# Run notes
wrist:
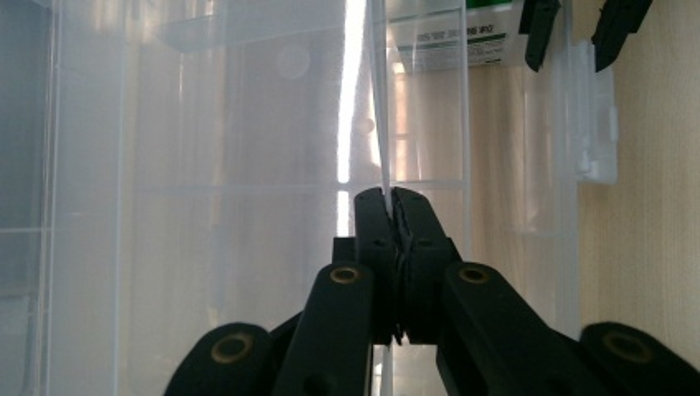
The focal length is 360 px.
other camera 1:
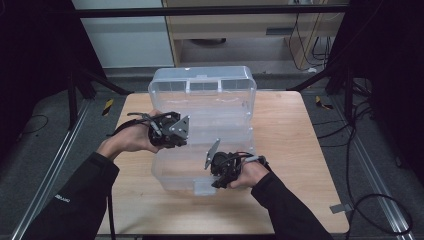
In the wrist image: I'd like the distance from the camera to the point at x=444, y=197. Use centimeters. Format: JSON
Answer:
{"answer_cm": 27.6}
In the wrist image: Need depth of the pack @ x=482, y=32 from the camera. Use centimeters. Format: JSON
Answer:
{"answer_cm": 21.9}
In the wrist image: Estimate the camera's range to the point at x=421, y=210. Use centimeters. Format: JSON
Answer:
{"answer_cm": 10.1}
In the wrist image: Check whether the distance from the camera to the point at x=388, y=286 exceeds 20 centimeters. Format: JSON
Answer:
{"answer": false}
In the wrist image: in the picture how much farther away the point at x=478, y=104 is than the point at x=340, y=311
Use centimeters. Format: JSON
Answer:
{"answer_cm": 20.7}
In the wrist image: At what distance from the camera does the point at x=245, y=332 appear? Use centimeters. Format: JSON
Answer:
{"answer_cm": 6.1}
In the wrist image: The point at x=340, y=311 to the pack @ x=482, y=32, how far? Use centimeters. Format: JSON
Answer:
{"answer_cm": 21.4}
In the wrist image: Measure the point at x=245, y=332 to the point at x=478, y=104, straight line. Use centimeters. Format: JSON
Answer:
{"answer_cm": 25.6}
